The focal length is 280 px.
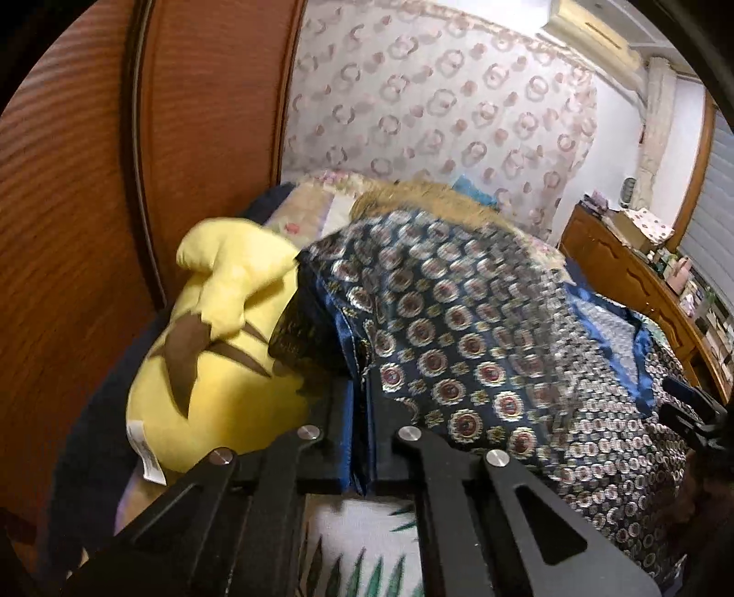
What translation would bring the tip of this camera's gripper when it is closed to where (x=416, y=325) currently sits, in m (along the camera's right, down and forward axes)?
(0.032, -0.026, 0.029)

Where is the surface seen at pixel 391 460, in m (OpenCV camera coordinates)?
(0.009, 0.042, 0.072)

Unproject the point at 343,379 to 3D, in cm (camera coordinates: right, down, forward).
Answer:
(-0.7, 2.8, 11.3)

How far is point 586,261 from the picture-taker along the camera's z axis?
61.10 inches

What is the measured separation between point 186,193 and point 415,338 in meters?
0.70

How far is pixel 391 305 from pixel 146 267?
0.65 m

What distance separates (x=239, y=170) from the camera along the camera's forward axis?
0.76 metres

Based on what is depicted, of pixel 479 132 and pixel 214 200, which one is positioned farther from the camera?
pixel 479 132

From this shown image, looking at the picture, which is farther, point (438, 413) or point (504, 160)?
point (504, 160)

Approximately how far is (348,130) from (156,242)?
162.2 centimetres

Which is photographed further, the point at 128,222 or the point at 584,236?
the point at 584,236

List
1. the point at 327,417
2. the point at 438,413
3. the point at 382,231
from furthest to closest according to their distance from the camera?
the point at 382,231 > the point at 438,413 > the point at 327,417

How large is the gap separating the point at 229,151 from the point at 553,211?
2.07m

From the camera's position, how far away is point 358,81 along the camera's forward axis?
1435 mm

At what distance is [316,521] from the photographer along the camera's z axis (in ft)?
0.38

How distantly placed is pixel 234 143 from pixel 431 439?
891 mm

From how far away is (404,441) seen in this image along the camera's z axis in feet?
0.25

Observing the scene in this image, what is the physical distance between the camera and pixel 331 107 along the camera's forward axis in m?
1.58

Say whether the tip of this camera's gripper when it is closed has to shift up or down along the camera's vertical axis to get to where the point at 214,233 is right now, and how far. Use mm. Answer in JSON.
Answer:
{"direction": "up", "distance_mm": 143}

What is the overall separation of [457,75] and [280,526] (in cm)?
208.5

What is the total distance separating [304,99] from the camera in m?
1.56

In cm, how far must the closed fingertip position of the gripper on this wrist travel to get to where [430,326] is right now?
5.6

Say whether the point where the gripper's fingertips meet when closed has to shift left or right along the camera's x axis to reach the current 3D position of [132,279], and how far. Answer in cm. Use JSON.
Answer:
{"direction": "left", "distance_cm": 52.3}

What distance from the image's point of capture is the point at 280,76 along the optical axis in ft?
2.34

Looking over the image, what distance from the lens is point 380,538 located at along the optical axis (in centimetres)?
11.1

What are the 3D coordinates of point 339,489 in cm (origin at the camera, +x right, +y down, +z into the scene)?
(-0.5, 4.7, 6.4)

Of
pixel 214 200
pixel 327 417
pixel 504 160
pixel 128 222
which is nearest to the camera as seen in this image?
pixel 327 417
